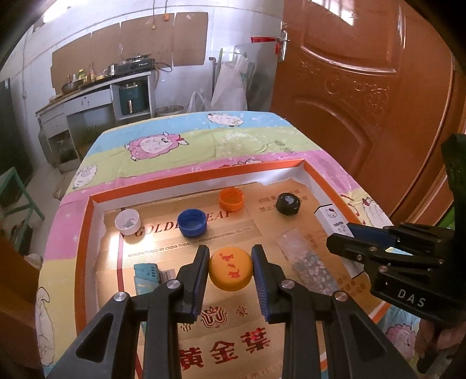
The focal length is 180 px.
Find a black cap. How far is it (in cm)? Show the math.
Position in the image: (288, 204)
Edges: (276, 199), (299, 208)
Span in the image = √((299 − 276)² + (208 − 199)²) = 25 px
Actual span ≈ 2.9 cm
Distance = focal length × actual span / span in the image = 180 × 2.9 / 25 = 20.9 cm
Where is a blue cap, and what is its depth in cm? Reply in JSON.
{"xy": [192, 223], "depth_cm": 18.2}
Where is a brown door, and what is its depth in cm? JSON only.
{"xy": [363, 87], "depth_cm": 36.5}
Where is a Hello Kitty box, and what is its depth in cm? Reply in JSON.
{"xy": [332, 219], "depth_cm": 15.4}
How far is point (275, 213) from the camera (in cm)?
20.8
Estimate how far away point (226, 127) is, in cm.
38.7
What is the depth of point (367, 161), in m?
0.45
